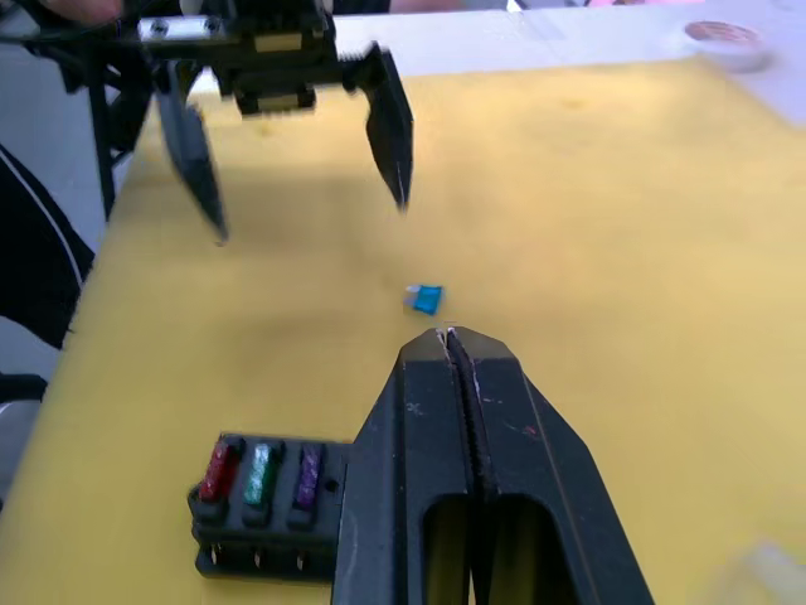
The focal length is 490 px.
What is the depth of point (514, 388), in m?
0.070
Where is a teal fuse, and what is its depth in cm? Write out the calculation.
Location: (265, 460)
Edges: (254, 506), (268, 447)
Size in pixels = √((268 − 254)² + (506 − 447)²) = 61 px
True size ≈ 2.0 cm
Distance from the camera = focal length × true size ÷ size in pixels = 490 × 2.0 ÷ 61 = 16.1 cm
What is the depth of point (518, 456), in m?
0.061
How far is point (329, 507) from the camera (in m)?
0.162
